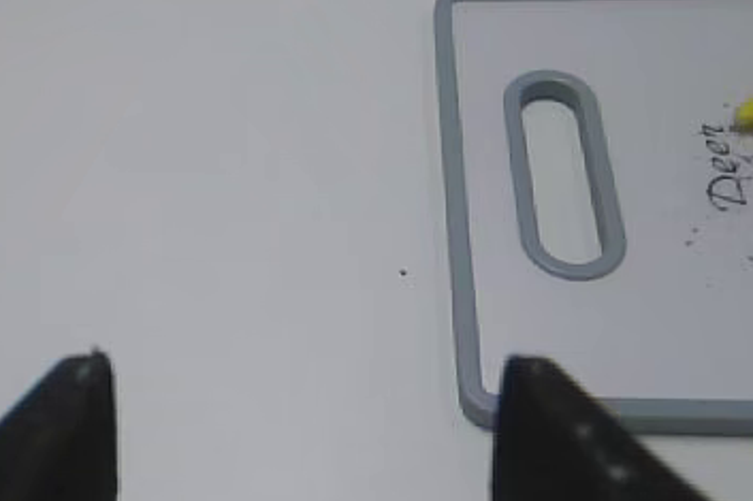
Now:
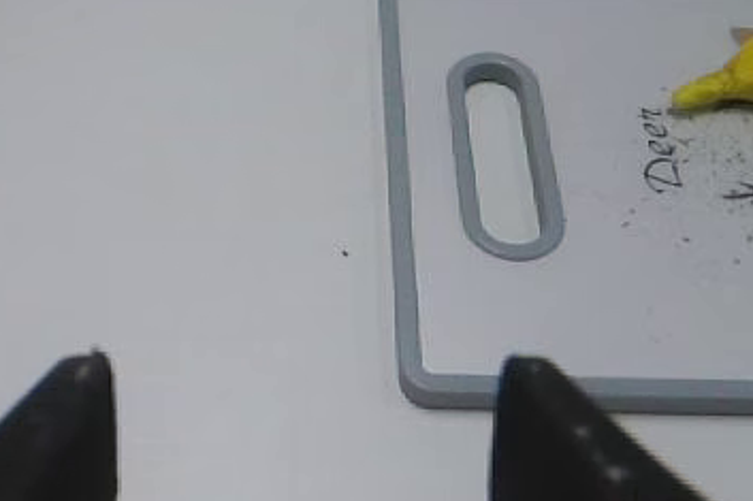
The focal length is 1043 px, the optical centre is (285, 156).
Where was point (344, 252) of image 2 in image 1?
[403, 272]
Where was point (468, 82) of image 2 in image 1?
[525, 99]
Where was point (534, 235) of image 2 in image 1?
[595, 254]
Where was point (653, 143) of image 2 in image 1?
[716, 160]
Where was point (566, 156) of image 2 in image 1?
[626, 174]
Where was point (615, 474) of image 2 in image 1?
on the gripper
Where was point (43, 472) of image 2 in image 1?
on the gripper
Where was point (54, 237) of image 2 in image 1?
[115, 256]
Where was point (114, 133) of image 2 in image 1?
[172, 153]
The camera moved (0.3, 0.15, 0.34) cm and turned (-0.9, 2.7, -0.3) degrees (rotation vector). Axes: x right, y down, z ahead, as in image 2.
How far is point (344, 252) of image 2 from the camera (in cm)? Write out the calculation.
In image 1: (403, 272)
Lens distortion: small
With the camera's turn undone = (403, 272) rotated by (0.9, -2.7, 0.3) degrees = (353, 255)
Disparity in x = 353 − 344 = 9 px, too small to triangulate
Depth by eye ≈ 41.5 cm
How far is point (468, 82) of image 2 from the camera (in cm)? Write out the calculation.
In image 1: (525, 99)
Lens distortion: small
With the camera's turn undone = (525, 99) rotated by (0.9, -2.7, 0.3) degrees = (474, 84)
Disparity in x = 474 − 468 = 6 px, too small to triangulate
Depth by eye ≈ 46.9 cm
